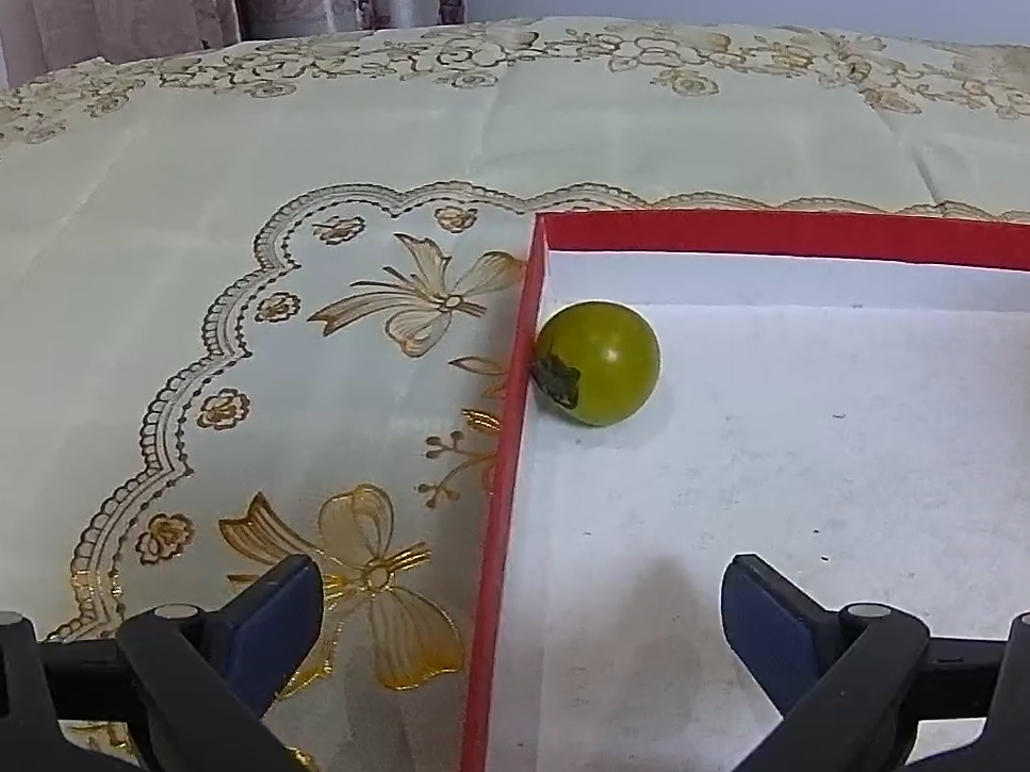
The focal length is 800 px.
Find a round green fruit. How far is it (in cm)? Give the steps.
Location: (598, 354)
Edge pixels: (539, 332), (653, 389)
Span in the image = sqrt((653 - 539)^2 + (389 - 332)^2) = 127 px
True span ≈ 3.5 cm
Distance = focal length * true span / span in the image = 800 * 3.5 / 127 = 22.0 cm
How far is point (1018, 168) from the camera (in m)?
0.35
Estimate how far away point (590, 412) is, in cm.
21.7
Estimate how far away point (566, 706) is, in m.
0.17
